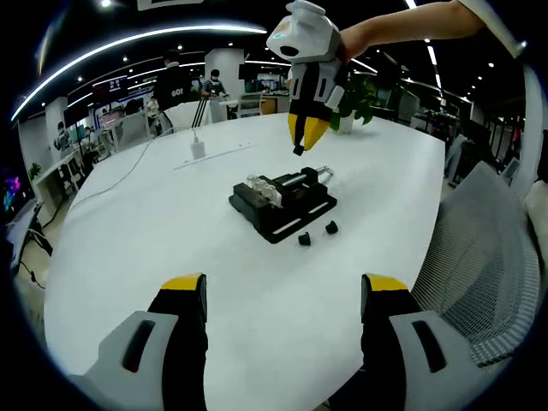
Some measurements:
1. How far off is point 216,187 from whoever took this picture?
~0.370 m
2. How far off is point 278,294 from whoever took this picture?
~0.180 m
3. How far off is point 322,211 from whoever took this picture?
~0.298 m
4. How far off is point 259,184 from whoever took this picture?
~0.274 m
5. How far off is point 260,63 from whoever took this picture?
~4.778 m
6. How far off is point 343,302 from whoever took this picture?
~0.167 m
